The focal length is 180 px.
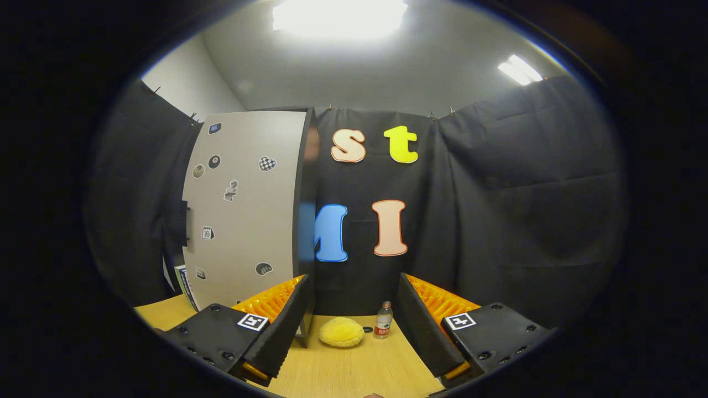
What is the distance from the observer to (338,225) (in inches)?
29.53

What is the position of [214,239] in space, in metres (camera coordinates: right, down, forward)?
(-0.356, 0.093, 0.335)

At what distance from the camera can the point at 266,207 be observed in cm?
36.1

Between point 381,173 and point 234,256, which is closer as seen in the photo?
point 234,256

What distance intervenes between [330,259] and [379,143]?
0.647 m

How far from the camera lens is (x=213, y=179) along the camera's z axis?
0.348 meters

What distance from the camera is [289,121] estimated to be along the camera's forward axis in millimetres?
385

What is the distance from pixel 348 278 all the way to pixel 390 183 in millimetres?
526

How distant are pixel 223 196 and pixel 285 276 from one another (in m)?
0.264

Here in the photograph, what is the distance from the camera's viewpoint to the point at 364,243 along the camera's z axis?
0.770 meters

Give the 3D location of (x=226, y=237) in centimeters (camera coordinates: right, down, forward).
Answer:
(-31.4, 8.6, 34.2)

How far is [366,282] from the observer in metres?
0.754

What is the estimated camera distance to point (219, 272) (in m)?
0.328

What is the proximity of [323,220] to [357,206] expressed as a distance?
159 mm

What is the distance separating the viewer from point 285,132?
38.1 centimetres

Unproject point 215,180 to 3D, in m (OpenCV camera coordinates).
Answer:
(-0.360, -0.075, 0.349)

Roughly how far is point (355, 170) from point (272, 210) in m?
0.502

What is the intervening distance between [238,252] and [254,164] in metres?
0.241

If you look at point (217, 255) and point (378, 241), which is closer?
point (217, 255)

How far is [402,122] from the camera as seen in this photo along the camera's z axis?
83.9 centimetres

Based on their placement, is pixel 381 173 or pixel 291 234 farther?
pixel 381 173
